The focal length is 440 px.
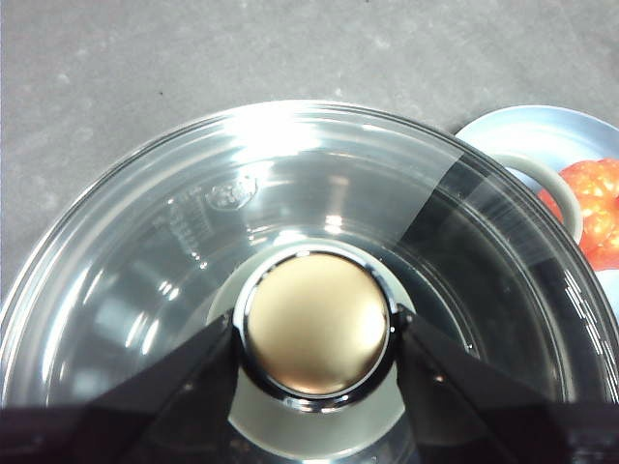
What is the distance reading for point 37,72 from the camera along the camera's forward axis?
1.303 feet

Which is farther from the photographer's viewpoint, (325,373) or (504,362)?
(504,362)

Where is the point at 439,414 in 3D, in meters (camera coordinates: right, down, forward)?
(0.028, 0.041, 0.100)

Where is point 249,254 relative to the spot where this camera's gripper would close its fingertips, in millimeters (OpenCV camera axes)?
(-39, -14, 120)

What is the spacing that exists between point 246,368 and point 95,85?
37.0 centimetres

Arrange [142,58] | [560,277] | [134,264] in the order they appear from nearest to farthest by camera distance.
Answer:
[560,277] → [134,264] → [142,58]

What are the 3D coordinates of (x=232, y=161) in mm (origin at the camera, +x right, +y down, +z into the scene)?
(-42, -35, 218)

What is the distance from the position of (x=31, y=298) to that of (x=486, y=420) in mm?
181

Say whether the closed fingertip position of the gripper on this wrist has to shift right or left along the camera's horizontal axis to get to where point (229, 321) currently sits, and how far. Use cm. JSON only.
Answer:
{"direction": "left", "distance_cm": 2.4}

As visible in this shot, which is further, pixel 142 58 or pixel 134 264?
pixel 142 58

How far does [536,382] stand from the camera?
0.196 metres

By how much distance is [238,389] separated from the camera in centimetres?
12.4

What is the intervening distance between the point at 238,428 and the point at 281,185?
132 mm

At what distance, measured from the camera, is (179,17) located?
0.429 meters

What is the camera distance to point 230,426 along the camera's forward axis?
0.424 ft

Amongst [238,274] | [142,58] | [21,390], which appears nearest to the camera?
[238,274]

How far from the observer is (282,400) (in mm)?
109

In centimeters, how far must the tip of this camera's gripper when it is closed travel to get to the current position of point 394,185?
11.4

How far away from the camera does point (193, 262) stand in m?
0.240

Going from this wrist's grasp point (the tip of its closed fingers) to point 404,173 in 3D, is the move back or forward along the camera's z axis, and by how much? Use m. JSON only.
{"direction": "forward", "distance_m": 0.090}

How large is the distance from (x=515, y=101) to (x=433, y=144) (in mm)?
233

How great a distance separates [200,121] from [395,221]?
0.367ft

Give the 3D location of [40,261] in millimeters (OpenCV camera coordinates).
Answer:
(-116, 12, 186)

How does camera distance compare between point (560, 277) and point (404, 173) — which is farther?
point (404, 173)

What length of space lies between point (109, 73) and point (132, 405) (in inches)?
15.59

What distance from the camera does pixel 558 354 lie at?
0.625ft

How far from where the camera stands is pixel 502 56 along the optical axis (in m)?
0.421
